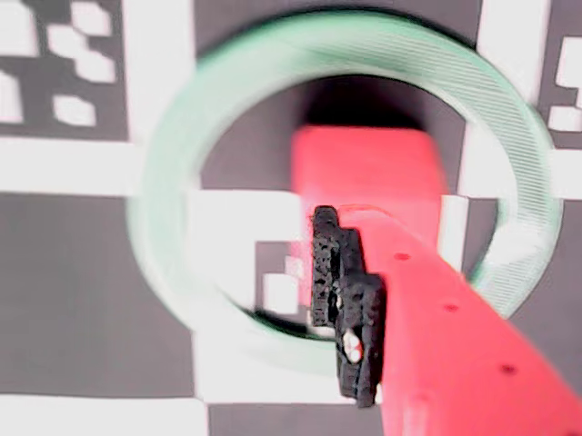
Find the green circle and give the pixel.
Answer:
[165,246]

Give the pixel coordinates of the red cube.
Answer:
(363,172)

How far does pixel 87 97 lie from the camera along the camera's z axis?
0.14m

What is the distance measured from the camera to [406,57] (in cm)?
13.9

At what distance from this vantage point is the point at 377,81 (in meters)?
0.14
